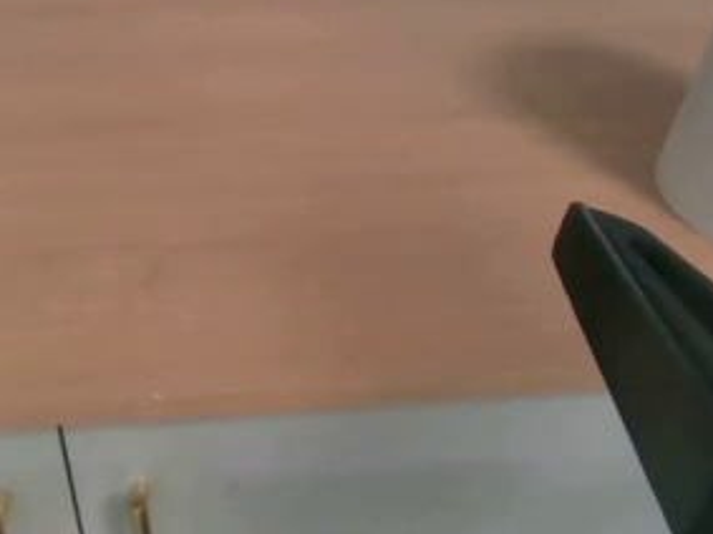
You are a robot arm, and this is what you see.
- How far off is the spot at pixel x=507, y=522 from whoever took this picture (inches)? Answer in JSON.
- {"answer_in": 21.9}
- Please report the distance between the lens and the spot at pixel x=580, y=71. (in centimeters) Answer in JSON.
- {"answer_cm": 71.6}
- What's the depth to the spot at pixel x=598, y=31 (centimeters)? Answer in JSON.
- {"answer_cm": 78.1}
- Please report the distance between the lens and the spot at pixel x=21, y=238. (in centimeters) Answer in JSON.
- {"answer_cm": 47.1}
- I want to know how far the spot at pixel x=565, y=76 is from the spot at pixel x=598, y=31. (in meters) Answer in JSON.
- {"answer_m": 0.104}
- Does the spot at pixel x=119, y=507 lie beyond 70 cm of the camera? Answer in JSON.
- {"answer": false}
